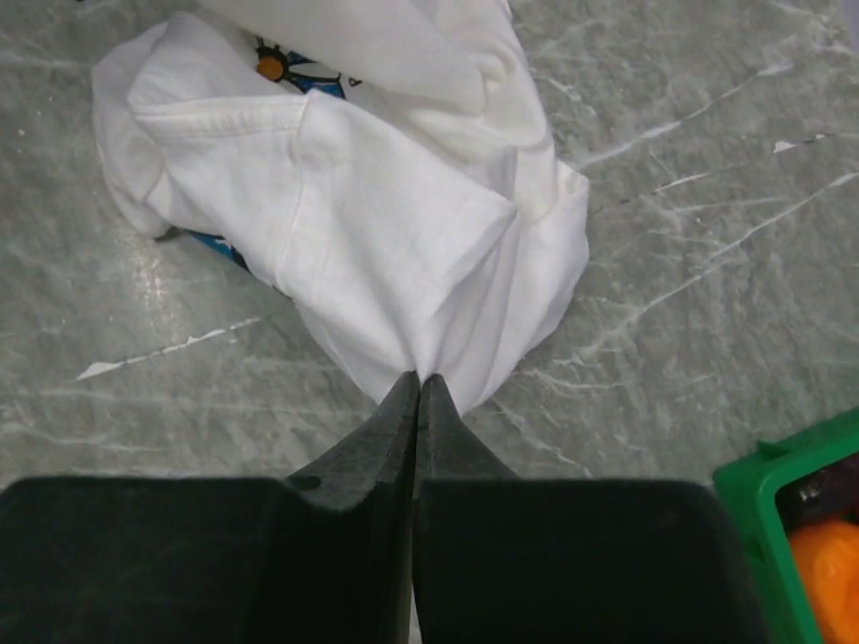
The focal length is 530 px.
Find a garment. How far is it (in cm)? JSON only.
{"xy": [397, 195], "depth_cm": 15.7}
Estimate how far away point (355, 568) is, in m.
0.05
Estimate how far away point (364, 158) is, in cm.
16.4
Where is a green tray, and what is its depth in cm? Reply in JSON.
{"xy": [749, 482], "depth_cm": 32.0}
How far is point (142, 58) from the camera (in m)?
0.28
